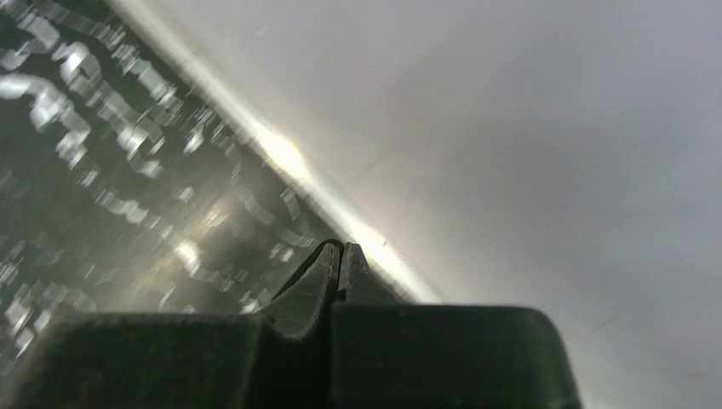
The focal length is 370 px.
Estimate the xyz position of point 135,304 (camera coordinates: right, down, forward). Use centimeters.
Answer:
(-18.5, 7.9, 30.0)

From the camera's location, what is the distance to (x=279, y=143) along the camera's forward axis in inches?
14.00

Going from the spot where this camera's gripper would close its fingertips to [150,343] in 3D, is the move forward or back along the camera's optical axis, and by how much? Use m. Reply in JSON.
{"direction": "back", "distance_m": 0.116}

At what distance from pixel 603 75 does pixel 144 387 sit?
0.301 m

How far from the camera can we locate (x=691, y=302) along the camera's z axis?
0.295m

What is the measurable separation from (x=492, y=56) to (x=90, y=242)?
340 mm

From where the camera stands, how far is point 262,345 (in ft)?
0.123

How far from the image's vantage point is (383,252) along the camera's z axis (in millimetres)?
384

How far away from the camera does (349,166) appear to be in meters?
0.351

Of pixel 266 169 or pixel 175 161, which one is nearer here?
pixel 175 161

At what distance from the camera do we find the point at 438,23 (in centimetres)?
26.7

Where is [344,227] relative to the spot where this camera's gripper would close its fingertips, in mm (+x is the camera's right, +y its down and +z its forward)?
(-9, 1, 223)

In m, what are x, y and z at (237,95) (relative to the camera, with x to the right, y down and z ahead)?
(-0.116, -0.105, 0.343)

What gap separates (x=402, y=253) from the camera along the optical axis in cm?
38.4

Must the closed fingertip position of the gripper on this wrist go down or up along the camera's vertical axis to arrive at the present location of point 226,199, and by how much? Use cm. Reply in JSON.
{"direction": "up", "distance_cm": 2.5}

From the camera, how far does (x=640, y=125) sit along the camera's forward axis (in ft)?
0.827

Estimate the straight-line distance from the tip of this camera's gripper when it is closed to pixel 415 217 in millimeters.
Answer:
213

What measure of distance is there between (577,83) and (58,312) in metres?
0.419

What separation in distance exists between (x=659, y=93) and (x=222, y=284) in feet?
1.177

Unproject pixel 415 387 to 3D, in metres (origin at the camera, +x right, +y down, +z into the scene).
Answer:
(0.005, 0.015, 0.030)

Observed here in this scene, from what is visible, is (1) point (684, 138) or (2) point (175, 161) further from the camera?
(2) point (175, 161)

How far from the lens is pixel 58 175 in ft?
0.943

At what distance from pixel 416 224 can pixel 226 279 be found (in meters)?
0.182

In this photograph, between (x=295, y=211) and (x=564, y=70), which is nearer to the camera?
(x=564, y=70)

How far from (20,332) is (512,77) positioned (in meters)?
0.408
